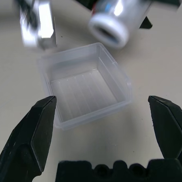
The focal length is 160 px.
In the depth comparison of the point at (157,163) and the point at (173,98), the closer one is the point at (157,163).
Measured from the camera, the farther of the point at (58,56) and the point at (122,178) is the point at (58,56).
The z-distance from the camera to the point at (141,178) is 5.7 centimetres.
